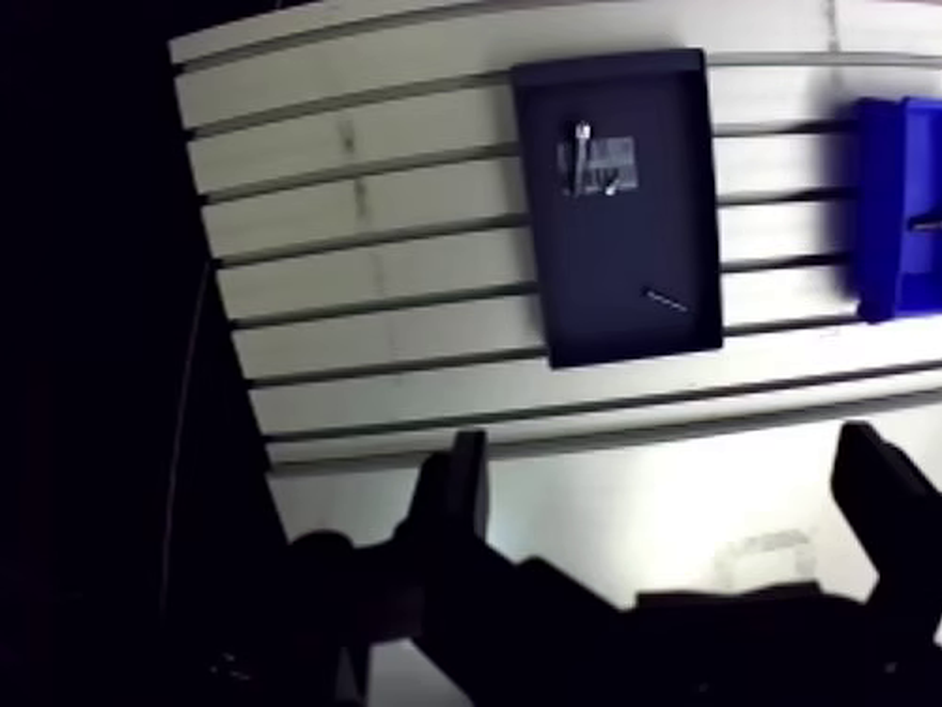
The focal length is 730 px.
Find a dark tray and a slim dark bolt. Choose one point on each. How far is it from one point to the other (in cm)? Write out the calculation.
Dark tray: pixel (619, 226), depth ≈ 49.1 cm
Slim dark bolt: pixel (666, 301), depth ≈ 50.9 cm
Offset in the image plane ≈ 6.2 cm
Depth offset = 50.9 − 49.1 = 1.8 cm
Total distance = √(offset in the image plane² + depth offset²) = √(6.2² + 1.8²) = 6.5 cm
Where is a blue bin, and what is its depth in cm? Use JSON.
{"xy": [880, 187], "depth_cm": 44.6}
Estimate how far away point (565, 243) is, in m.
0.496
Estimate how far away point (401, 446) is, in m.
0.568
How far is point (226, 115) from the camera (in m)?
0.457
